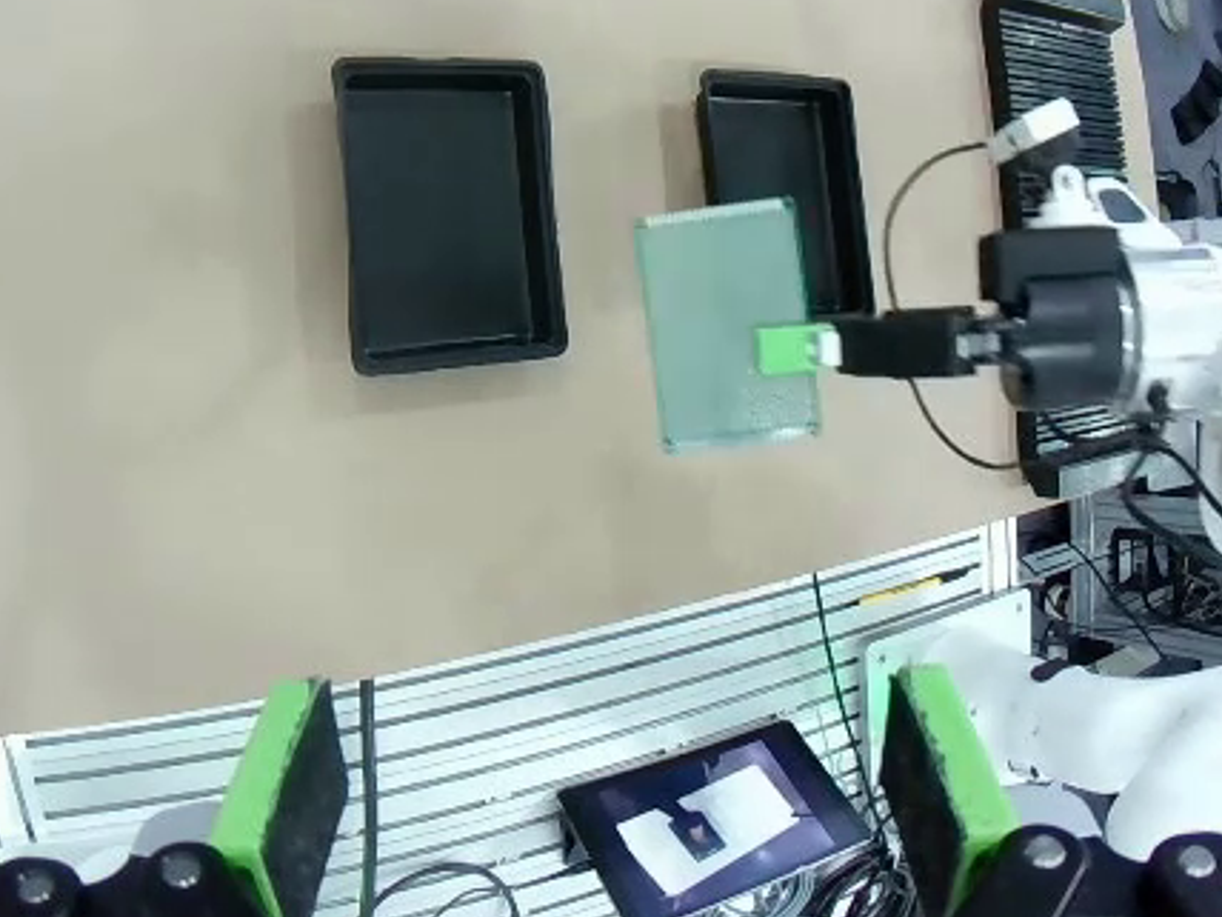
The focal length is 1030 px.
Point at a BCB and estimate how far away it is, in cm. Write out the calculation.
Location: (709, 295)
Edges: (713, 205), (743, 443)
Size in pixels = sqrt((743 - 713)^2 + (443 - 205)^2) = 240 px
True size ≈ 12.0 cm
Distance from the camera = focal length * true size / size in pixels = 1030 * 12.0 / 240 = 51.5 cm
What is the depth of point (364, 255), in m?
0.62
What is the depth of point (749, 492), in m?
0.75
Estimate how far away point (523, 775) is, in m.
0.82
